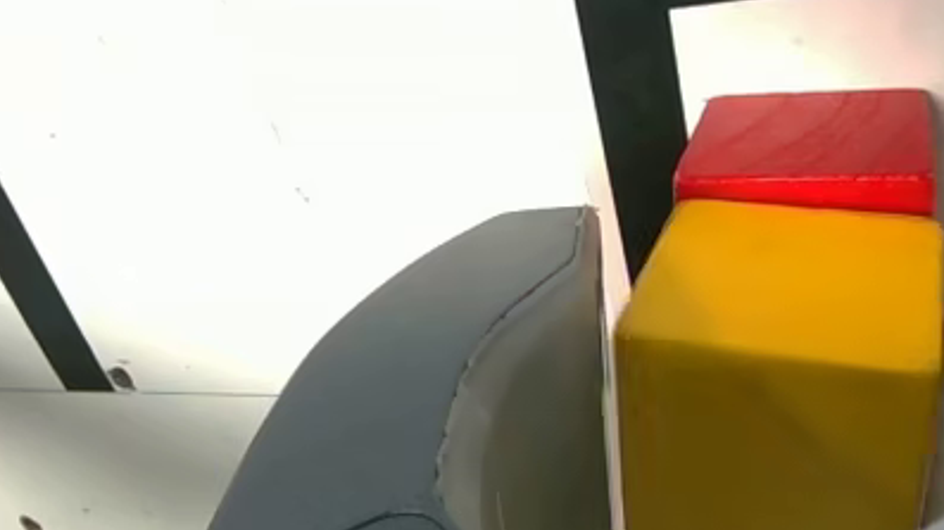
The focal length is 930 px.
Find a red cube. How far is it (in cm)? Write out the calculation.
Location: (802, 148)
Opposite edges: (686, 153), (933, 153)
Size in pixels = 933 - 686 = 247 px
Real size ≈ 4.0 cm
Depth = focal length · real size / size in pixels = 930 · 4.0 / 247 = 15.1 cm
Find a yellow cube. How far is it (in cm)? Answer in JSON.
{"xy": [781, 326], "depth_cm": 12.0}
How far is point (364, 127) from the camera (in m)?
0.207
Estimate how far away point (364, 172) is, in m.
0.214
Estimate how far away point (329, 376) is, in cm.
9.3
